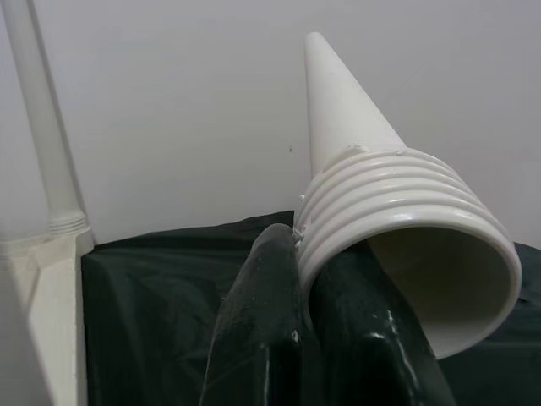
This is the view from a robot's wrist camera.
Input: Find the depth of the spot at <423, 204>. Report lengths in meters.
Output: 0.063m
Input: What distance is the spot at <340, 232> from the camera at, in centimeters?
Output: 6.6cm
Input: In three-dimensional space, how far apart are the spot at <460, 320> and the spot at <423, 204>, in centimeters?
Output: 3.4cm
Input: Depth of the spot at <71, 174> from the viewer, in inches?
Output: 18.9in
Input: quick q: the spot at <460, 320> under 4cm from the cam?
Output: no
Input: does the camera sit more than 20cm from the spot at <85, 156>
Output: yes
